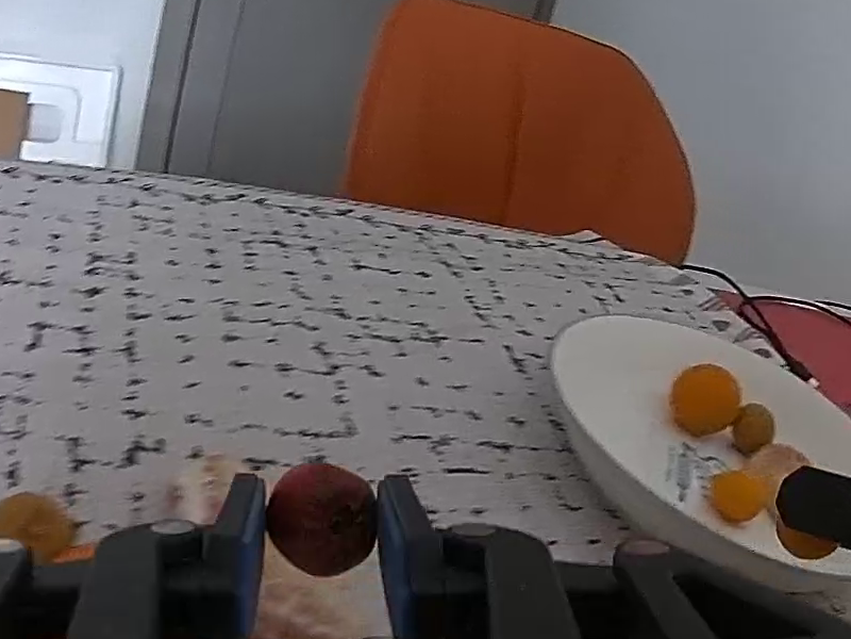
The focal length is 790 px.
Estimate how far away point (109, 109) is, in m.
1.641
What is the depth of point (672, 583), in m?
0.085
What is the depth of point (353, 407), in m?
0.337
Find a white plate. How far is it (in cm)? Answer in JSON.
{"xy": [613, 370], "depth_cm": 38.8}
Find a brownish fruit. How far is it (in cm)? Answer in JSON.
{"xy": [755, 428], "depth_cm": 36.9}
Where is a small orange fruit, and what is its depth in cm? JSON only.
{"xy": [702, 394], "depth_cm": 37.5}
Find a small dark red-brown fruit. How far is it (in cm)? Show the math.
Position in the image: (323, 524)
Opposite edges: (322, 463), (322, 576)
Size in pixels = 576 - 463 = 113 px
Real size ≈ 2.0 cm
Depth = focal length × real size / size in pixels = 790 × 2.0 / 113 = 14.0 cm
